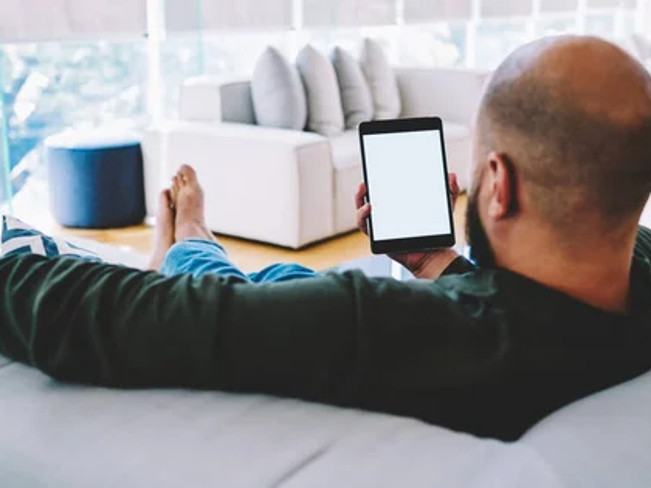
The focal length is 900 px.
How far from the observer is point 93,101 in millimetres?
5078

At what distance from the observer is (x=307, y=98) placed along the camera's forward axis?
186 inches

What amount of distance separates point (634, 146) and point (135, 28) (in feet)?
14.8

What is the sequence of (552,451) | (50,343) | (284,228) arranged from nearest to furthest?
1. (552,451)
2. (50,343)
3. (284,228)

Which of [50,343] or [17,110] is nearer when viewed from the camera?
[50,343]

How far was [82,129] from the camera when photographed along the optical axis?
4887 millimetres

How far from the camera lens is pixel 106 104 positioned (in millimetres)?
5140

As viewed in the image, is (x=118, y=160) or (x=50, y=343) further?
(x=118, y=160)

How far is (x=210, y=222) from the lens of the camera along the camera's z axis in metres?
4.40

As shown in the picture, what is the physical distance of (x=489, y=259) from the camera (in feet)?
3.23

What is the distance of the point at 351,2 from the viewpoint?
20.8 ft

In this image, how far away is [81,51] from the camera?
16.1 ft

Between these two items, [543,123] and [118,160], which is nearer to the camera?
[543,123]

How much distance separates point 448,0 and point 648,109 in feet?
21.8

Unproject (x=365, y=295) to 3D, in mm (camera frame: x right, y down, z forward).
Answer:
(37, 48, 843)

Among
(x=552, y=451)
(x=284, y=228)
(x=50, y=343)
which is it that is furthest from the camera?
(x=284, y=228)

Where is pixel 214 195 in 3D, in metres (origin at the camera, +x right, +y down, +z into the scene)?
(-0.53, -0.23, 4.35)

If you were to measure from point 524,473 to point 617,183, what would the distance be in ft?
1.10

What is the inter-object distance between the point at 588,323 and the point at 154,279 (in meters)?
0.44

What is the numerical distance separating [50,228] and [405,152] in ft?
10.7

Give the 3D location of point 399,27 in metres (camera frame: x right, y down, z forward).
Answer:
(0.56, -1.66, 6.91)

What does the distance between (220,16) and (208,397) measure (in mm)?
4876

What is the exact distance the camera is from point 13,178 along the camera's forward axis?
4.85 meters
